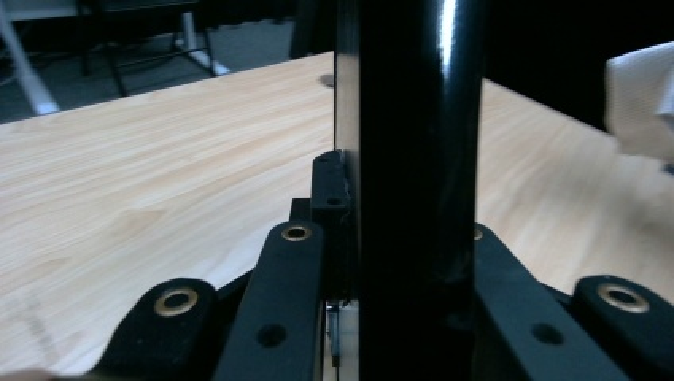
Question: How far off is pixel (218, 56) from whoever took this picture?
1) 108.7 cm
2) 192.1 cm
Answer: 2) 192.1 cm

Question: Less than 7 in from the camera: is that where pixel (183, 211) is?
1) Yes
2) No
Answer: 2) No

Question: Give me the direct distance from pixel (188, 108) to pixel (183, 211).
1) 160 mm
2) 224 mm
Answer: 1) 160 mm

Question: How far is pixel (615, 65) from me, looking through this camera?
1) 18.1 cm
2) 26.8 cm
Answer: 2) 26.8 cm

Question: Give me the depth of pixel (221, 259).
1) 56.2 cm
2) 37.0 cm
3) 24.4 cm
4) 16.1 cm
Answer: 3) 24.4 cm

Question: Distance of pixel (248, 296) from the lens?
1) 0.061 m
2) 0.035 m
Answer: 1) 0.061 m

